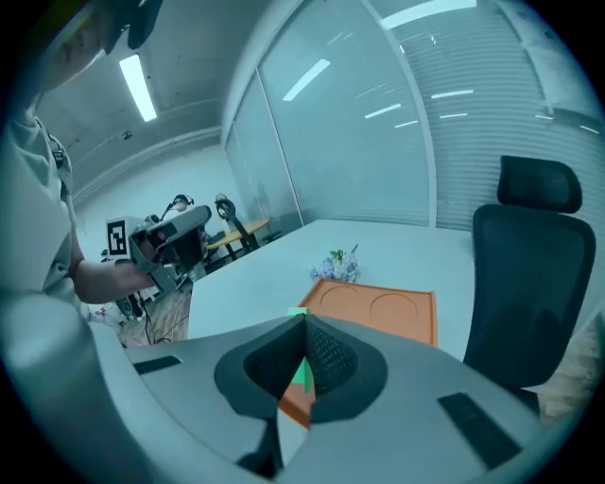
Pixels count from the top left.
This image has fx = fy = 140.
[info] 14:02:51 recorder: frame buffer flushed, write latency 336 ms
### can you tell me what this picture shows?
it's a wide fisheye view from a gripper over a white table with an orange-brown tray and some small flowers, with a black office chair on the right, glass partitions behind, and a person holding another device on the left.

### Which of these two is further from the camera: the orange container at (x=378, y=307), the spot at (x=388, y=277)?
The spot at (x=388, y=277).

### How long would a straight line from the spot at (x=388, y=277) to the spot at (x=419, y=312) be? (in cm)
20.1 centimetres.

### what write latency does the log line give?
336 ms

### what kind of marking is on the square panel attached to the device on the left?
a black and white square marker pattern

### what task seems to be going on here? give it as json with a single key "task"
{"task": "using a hand-held gripper over a table, possibly to pick up or place something at the tray"}

